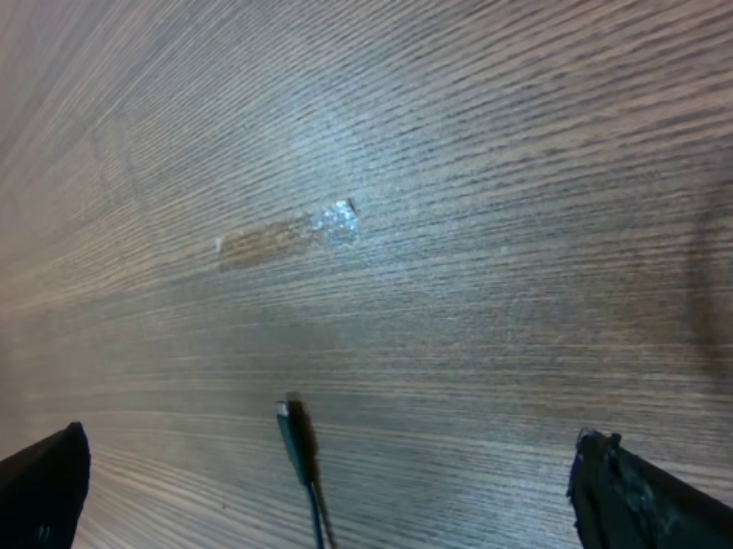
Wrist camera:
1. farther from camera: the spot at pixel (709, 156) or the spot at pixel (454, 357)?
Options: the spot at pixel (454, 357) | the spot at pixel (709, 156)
the spot at pixel (454, 357)
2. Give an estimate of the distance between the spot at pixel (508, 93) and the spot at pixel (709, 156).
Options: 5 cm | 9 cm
5 cm
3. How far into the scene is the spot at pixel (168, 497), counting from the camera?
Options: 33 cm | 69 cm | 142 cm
33 cm
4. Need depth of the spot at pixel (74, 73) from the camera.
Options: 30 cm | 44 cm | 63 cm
30 cm
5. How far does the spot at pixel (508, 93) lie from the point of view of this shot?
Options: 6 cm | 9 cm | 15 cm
15 cm
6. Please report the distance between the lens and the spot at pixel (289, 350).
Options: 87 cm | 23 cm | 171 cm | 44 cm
23 cm
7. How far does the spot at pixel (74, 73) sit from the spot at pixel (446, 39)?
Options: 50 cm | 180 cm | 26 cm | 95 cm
26 cm
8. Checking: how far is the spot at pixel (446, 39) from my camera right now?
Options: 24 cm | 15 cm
15 cm
